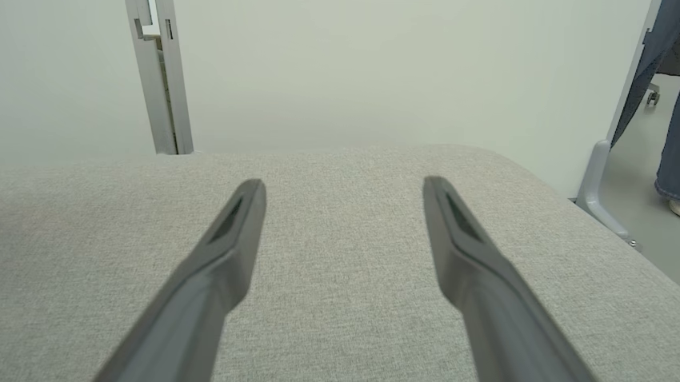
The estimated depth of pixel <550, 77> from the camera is 86.3 cm.
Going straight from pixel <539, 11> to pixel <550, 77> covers 15.1 cm.
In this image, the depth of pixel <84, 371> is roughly 23.3 cm.
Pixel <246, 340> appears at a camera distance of 26.0 cm.
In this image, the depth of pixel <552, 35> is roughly 81.5 cm.
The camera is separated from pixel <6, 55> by 66.2 cm.
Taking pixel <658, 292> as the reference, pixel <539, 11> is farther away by 45.0 cm.
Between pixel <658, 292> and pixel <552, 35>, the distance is 65.9 cm.
